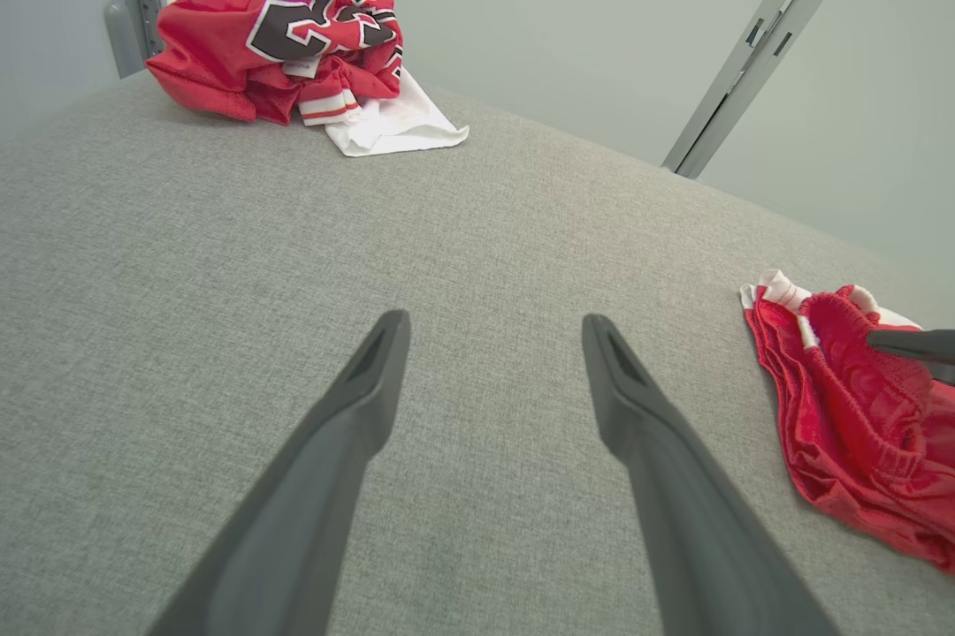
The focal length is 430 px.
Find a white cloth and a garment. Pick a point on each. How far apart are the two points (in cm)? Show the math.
White cloth: at (401, 124), depth ≈ 32.8 cm
Garment: at (233, 38), depth ≈ 24.8 cm
Gap across the image ≈ 8.9 cm
Depth gap = 32.8 − 24.8 = 8.0 cm
Total distance = √(gap across the image² + depth gap²) = √(8.9² + 8.0²) = 12.0 cm
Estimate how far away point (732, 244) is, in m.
0.36
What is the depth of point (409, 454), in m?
0.18
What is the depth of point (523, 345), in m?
0.23
